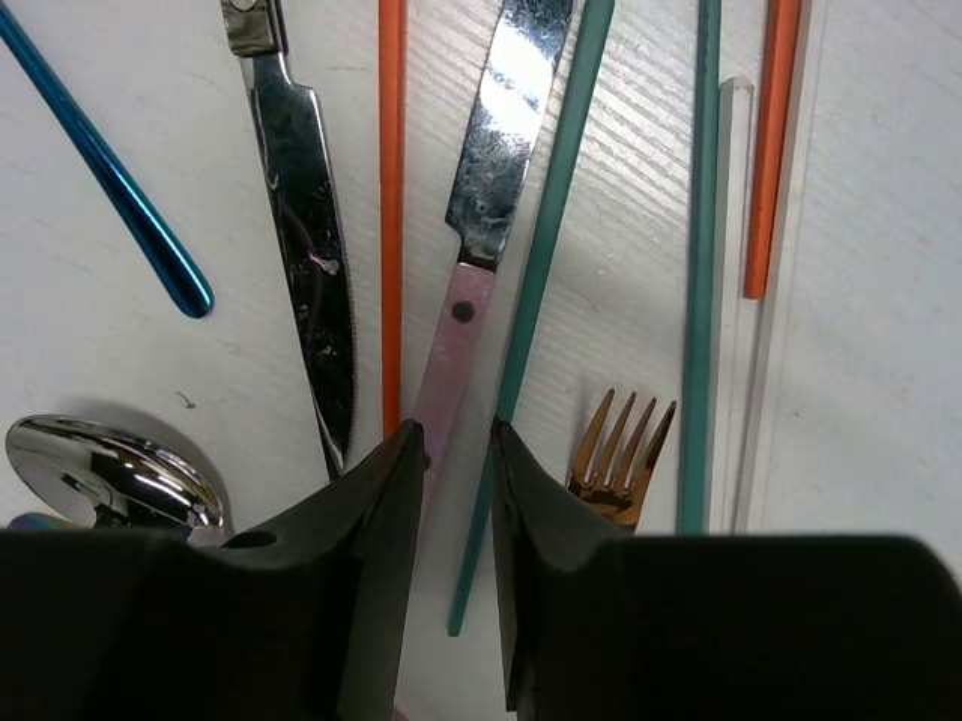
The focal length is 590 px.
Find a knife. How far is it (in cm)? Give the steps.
Location: (286, 108)
Edge pixels: (279, 239), (339, 225)
Apparent size = sqrt((339 - 279)^2 + (239 - 225)^2) = 62 px
True size: about 1.7 cm
Depth = focal length * true size / apparent size = 590 * 1.7 / 62 = 16.2 cm
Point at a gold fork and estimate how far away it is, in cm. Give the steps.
Location: (617, 496)
Edge pixels: (581, 443), (654, 467)
Apparent size = sqrt((654 - 581)^2 + (467 - 443)^2) = 77 px
True size: about 2.3 cm
Depth = focal length * true size / apparent size = 590 * 2.3 / 77 = 17.6 cm
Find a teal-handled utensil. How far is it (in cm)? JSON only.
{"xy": [546, 239], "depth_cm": 15.8}
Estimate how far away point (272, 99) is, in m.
0.150
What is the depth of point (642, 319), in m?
0.164
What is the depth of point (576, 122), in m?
0.148
